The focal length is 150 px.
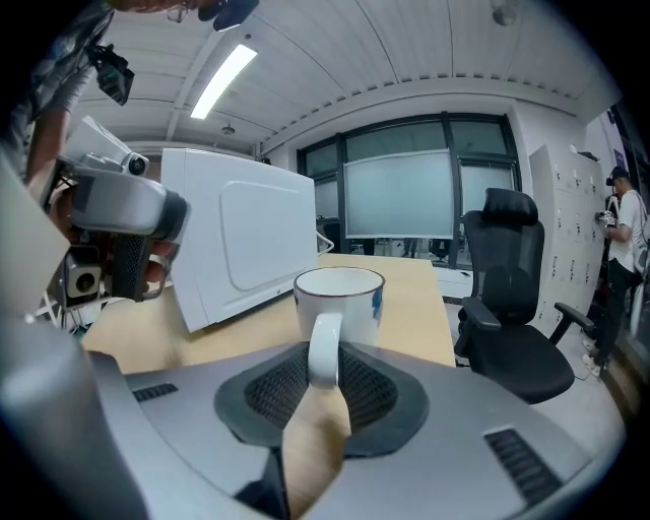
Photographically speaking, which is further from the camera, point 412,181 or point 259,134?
point 259,134

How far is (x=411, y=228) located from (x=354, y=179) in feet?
4.01

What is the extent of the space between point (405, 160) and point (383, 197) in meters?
0.66

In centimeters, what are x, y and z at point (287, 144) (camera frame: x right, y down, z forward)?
(-70.0, -234.8, 246.9)

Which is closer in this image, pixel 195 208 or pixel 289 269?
pixel 195 208

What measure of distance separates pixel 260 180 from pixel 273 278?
7.14 inches

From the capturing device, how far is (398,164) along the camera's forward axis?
192.2cm

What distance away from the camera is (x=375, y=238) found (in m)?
2.42

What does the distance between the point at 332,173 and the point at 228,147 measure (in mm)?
2389

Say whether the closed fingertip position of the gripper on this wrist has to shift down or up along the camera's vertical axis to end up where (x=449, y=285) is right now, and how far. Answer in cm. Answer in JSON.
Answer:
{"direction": "down", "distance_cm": 19.2}

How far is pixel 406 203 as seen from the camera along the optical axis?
2.02 m

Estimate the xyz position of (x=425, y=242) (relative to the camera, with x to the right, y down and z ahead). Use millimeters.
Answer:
(1499, -355, 2027)

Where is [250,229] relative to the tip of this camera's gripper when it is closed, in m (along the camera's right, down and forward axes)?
(-0.114, -0.114, 0.127)

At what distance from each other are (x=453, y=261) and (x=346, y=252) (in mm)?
1703

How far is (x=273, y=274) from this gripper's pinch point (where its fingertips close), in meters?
0.20

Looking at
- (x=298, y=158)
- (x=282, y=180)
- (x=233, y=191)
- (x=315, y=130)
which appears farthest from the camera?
(x=298, y=158)

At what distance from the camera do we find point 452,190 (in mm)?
1604

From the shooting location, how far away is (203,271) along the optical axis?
18.0 centimetres

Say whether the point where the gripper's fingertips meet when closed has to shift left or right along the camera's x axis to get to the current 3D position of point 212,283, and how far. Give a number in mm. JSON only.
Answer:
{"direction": "left", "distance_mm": 154}

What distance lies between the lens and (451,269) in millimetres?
1744

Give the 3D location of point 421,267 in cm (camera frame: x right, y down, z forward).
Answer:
(37.3, 0.6, 52.7)

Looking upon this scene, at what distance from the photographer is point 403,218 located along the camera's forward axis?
6.888ft

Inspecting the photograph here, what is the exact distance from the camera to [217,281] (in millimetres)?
199

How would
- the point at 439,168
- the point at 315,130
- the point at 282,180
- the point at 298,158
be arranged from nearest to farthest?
the point at 282,180 → the point at 439,168 → the point at 315,130 → the point at 298,158

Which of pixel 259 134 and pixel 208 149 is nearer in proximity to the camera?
pixel 208 149

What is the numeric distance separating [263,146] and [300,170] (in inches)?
39.26

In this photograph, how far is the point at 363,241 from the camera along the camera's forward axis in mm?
2560
